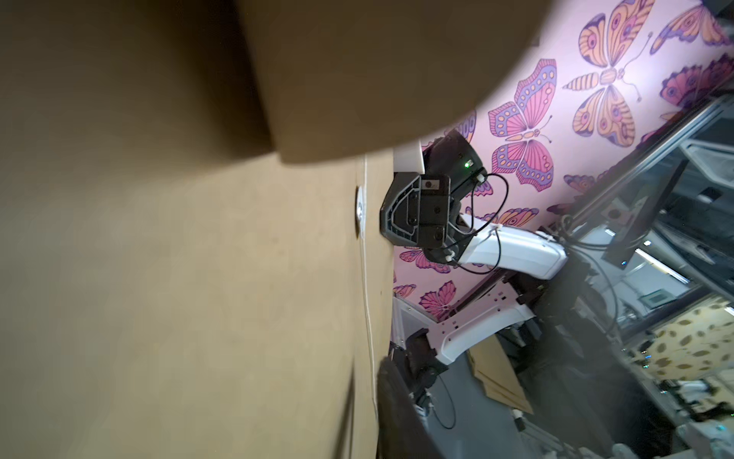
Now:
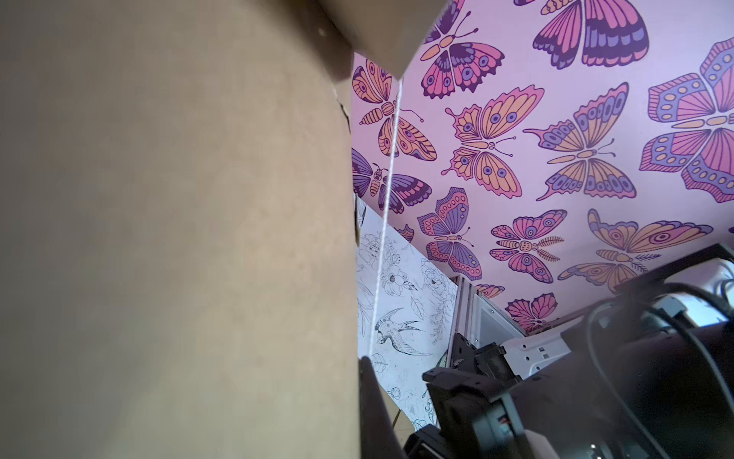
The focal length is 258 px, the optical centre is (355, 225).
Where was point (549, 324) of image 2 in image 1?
[453, 308]
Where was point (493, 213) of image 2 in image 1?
hidden
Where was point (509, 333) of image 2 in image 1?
[424, 323]
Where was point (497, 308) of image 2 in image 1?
[413, 304]
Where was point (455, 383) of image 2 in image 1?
moved
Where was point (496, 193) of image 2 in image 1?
hidden
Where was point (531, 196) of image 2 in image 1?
hidden
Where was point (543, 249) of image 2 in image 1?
hidden
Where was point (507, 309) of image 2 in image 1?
[420, 303]
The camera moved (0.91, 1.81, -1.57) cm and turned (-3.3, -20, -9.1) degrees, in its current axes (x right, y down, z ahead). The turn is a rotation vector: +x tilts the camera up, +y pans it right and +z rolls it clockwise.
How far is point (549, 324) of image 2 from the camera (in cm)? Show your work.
Same point in image 1: (453, 308)
Lens distortion: small
Corrected for the turn = (453, 308) rotated by (3.3, 20, 9.1) degrees = (555, 333)
Parallax in y = 333 - 324 = 9 px, too small to triangulate
Depth: about 77.2 cm
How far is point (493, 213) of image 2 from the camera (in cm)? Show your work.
Same point in image 1: hidden, so can't triangulate
Depth: about 69.4 cm
